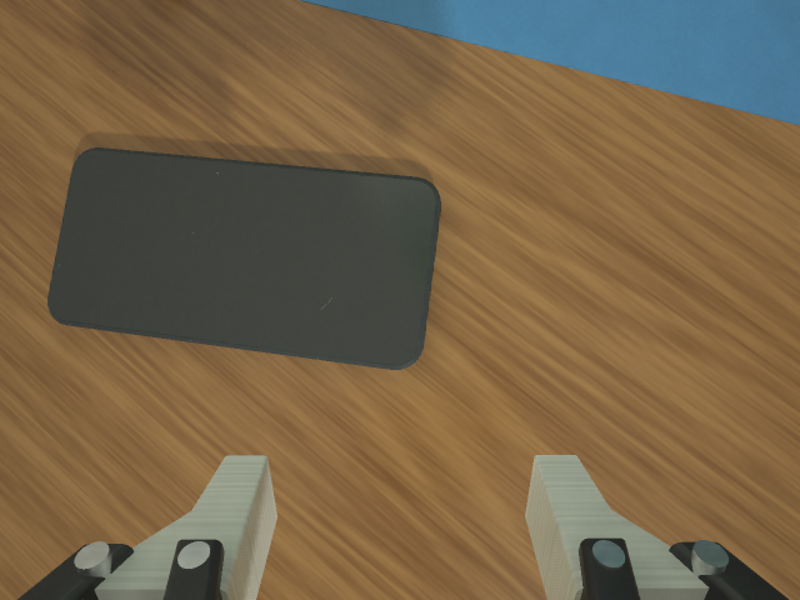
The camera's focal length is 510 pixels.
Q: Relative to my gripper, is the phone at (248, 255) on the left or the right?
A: left
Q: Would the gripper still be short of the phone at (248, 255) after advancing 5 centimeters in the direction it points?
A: yep
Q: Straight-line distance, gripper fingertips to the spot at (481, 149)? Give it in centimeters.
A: 14.2 centimeters
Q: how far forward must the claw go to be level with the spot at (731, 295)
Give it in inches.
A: 3.7 inches
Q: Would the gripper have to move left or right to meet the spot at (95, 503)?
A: left
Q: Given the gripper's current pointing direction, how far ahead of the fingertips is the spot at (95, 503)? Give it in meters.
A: 0.070 meters
